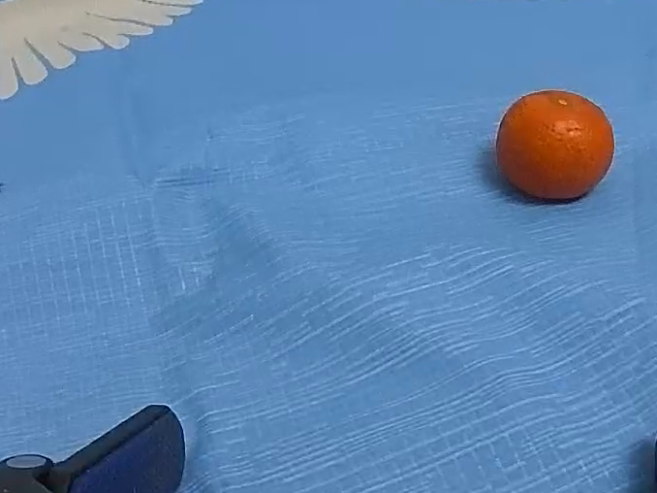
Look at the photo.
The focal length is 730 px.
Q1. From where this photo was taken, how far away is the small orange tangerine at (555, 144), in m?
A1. 0.209 m

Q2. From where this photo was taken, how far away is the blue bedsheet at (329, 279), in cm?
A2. 18.6 cm

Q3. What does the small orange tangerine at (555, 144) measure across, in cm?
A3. 3.7 cm

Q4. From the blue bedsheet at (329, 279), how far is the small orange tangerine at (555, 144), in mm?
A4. 77 mm

